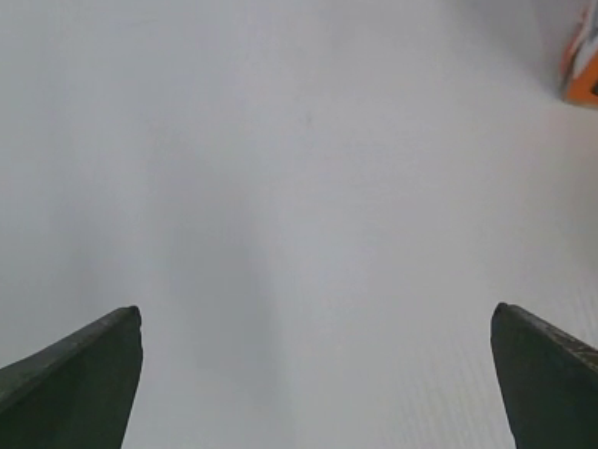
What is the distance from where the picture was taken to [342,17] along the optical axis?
336 mm

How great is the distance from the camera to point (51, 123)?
345 mm

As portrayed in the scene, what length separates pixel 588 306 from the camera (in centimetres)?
29.5

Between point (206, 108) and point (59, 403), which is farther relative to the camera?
point (206, 108)

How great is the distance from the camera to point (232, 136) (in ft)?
1.087

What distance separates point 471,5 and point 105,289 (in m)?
0.251

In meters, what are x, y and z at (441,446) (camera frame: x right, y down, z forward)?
(0.071, 0.110, 0.291)

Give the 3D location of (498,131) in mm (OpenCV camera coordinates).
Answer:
(106, -49, 315)

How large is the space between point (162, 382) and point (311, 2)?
222 millimetres

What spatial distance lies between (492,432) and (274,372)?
113 millimetres

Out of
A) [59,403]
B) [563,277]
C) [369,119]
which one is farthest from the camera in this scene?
[369,119]

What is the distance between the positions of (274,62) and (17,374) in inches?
10.36

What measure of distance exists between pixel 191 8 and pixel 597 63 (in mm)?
217

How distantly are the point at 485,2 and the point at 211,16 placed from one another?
152 millimetres

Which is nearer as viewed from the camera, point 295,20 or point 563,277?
point 563,277

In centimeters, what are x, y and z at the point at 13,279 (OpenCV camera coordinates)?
(-15.6, 3.0, 33.1)

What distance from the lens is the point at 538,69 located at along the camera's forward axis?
318mm

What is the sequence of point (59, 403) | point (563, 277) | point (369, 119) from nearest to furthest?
point (59, 403) < point (563, 277) < point (369, 119)

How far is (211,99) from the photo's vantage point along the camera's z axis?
0.336 meters

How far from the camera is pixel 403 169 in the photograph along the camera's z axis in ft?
1.042

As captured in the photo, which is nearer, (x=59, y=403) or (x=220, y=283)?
(x=59, y=403)

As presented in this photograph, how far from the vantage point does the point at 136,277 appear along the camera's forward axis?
324mm

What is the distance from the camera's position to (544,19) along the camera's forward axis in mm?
323
